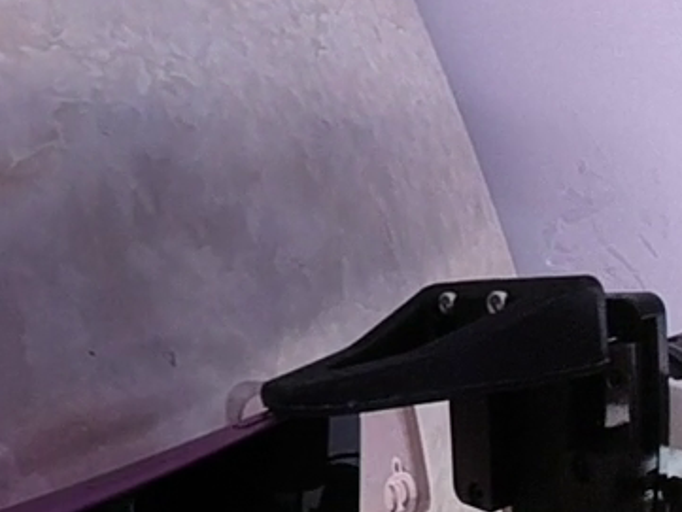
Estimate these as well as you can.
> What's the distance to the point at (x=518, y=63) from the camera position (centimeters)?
About 76 centimeters.
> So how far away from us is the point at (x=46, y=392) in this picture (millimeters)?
Approximately 181 millimeters.
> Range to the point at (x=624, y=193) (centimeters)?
It's 73 centimeters away.
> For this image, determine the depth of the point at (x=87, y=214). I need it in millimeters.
The camera is 217 millimeters from the point at (x=87, y=214).
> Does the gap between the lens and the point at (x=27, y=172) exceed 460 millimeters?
Nope
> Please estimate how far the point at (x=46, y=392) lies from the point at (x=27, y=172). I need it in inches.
Around 3 inches.
